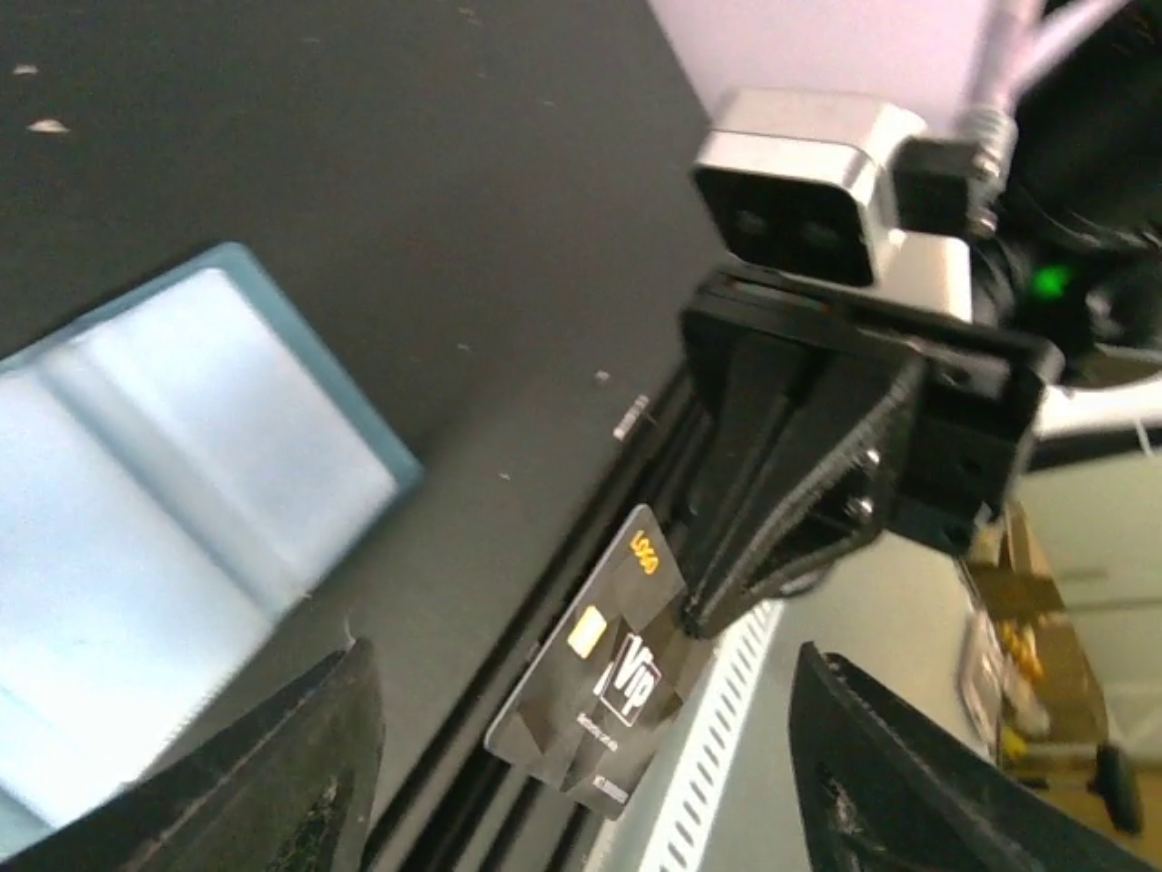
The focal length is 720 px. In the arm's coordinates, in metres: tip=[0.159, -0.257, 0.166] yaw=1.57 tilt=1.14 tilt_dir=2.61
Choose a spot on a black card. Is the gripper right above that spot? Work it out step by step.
Black card: pixel (614, 671)
Where the gripper would land: (171, 729)
Error right in the image ~ 0.045 m
Error up in the image ~ 0.010 m
Image right, in the arm's axes = (cos(yaw), sin(yaw)) = (cos(1.57), sin(1.57)) = (0.001, 1.000)
Image up, in the arm's axes = (-sin(yaw), cos(yaw)) = (-1.000, 0.001)
Move = error right * image right + error up * image up = 0.045 * (0.001, 1.000) + 0.010 * (-1.000, 0.001) = (-0.010, 0.045) m
Goal = tip + move = (0.159, -0.257) + (-0.010, 0.045) = (0.149, -0.212) m
Distance to move = sqrt((-0.010)**2 + 0.045**2) = 0.046 m
Lined up (within 0.02 m)? 0.046 >= 0.02, so no
